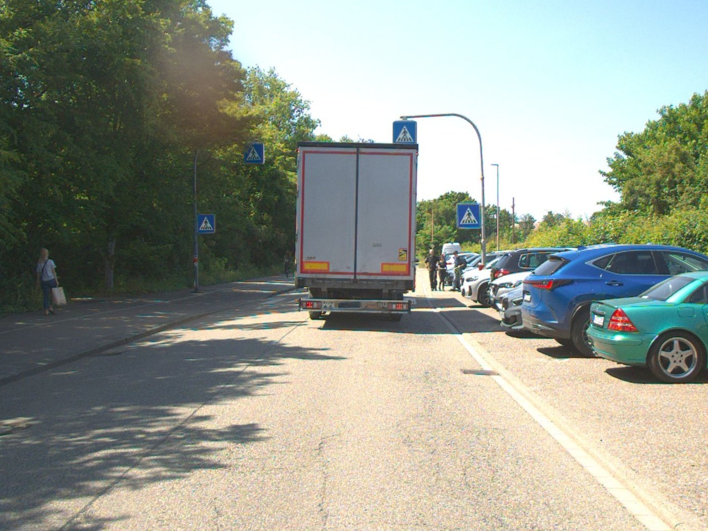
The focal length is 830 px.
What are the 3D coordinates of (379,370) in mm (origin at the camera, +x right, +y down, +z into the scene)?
(348, 1364, 11339)

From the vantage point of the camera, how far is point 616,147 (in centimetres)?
5048

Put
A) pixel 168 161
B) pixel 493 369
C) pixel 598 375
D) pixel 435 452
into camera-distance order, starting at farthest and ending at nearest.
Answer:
pixel 168 161
pixel 493 369
pixel 598 375
pixel 435 452

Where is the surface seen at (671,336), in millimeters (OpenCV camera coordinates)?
(3865, 821, 10104)

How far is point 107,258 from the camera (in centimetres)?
3211

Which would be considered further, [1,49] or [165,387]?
[1,49]

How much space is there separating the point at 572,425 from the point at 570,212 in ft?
126

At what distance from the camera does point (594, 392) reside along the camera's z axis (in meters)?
9.59

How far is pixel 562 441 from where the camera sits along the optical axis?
23.4 ft

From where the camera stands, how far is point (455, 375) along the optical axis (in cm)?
1116

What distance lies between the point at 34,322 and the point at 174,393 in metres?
11.0

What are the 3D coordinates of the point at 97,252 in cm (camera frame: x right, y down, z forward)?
(-1026, -49, 3332)

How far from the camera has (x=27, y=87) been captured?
24279mm

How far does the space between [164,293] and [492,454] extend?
91.1ft

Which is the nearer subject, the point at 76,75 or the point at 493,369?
the point at 493,369

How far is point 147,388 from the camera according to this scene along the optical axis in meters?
9.84

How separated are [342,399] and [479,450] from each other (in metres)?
2.42

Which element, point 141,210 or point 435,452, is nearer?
point 435,452

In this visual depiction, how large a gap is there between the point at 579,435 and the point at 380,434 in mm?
1785

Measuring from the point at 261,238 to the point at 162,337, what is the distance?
138ft

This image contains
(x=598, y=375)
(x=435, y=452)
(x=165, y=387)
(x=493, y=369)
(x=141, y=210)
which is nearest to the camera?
(x=435, y=452)

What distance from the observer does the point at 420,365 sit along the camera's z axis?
1192 centimetres

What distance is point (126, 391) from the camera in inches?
381
